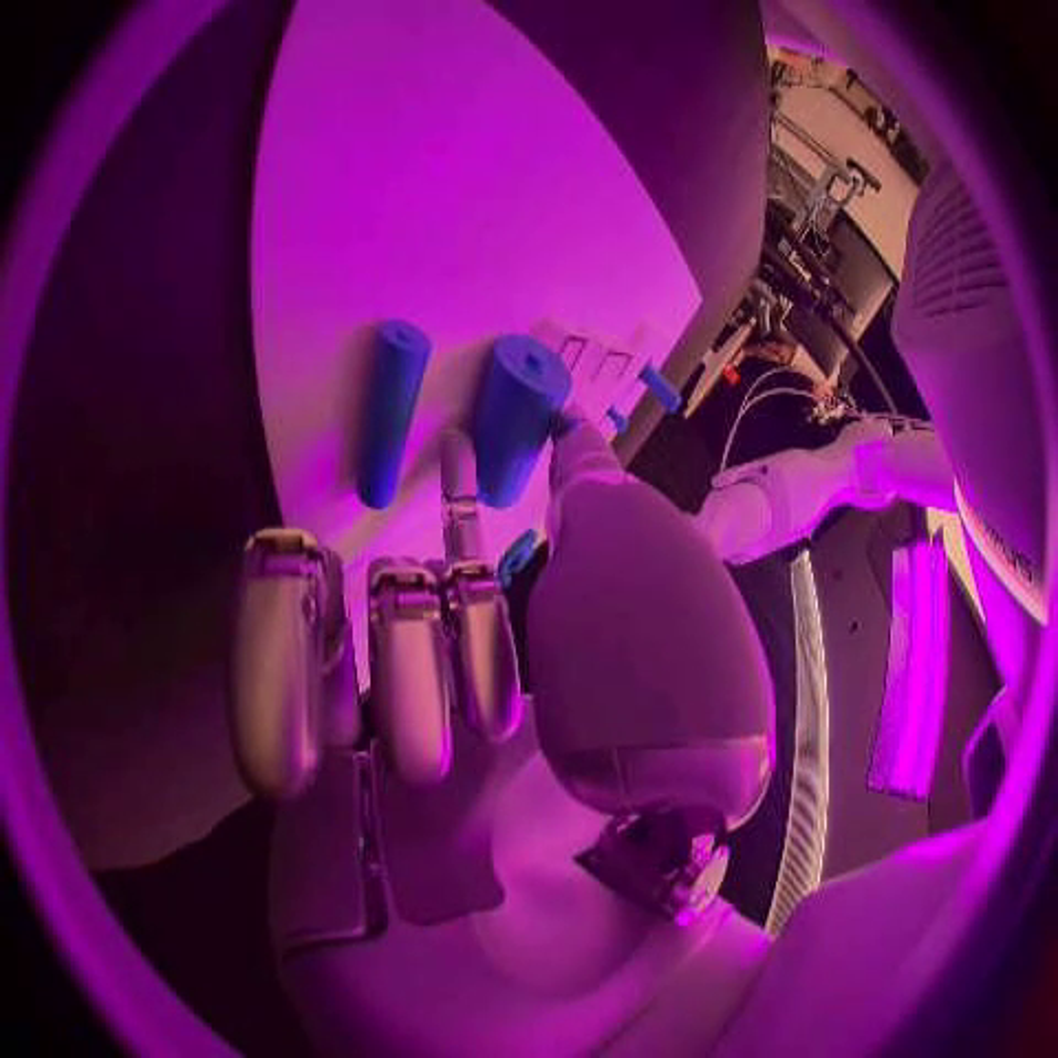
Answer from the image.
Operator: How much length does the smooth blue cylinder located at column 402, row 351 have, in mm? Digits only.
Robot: 50
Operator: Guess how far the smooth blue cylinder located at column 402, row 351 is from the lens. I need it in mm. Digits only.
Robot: 67
